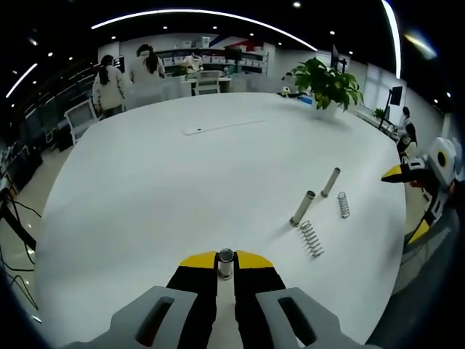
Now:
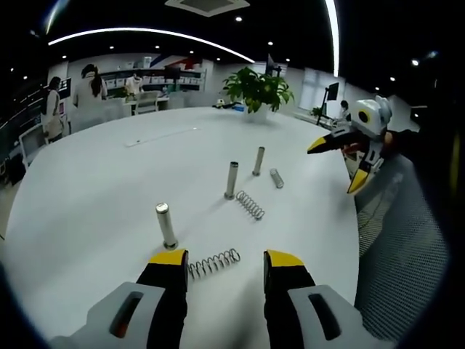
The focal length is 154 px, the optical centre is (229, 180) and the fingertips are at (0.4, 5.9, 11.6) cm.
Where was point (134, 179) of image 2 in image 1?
[191, 181]
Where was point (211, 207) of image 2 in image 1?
[274, 232]
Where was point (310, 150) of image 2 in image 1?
[384, 178]
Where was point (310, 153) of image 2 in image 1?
[384, 180]
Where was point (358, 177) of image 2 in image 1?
[421, 229]
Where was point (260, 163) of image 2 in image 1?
[331, 185]
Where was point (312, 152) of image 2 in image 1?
[386, 180]
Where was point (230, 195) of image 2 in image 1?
[296, 222]
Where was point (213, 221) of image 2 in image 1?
[273, 252]
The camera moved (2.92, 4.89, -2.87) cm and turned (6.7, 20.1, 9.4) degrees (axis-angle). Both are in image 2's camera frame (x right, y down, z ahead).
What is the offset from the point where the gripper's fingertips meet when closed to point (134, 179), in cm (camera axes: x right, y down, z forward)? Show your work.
Match in image 1: (191, 181)
Lens distortion: large, but it mostly cancels out here
Corrected for the turn = (191, 181) rotated by (-6.7, -20.1, -9.4) degrees = (127, 213)
Disparity in y = 213 - 179 = 34 px
Pixels from centre = 213 - 180 = 33 px
Depth = (focal length · move down - pixels from centre · move ahead) / disparity = (154 · 4.89 - 33 · (-2.87)) / 34 = (753.06 - (-94.71)) / 34 = 847.77 / 34 = 24.9 cm
Right of the camera ≈ -17.8 cm
Down from the camera ≈ -0.2 cm
Offset = (right, down, depth) - fingertips = (-17.8, -0.2, 24.9) - (0.4, 5.9, 11.6) = (-18.2, -6.1, 13.3) cm
Between the fingers? no
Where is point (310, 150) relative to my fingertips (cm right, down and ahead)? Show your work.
Match in image 1: (384, 178)
Lens distortion: too large to triangulate
Depth ≈ 28.1 cm
Right of the camera ≈ 16.7 cm
Down from the camera ≈ -6.2 cm
Offset = (right, down, depth) - fingertips = (16.7, -6.2, 28.1) - (0.4, 5.9, 11.6) = (16.3, -12.1, 16.5) cm
Between the fingers? no
